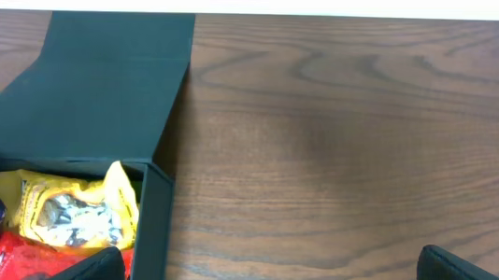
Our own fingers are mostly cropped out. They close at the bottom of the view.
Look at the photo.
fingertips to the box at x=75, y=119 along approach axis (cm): 22.6
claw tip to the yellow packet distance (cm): 26.6
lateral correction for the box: left
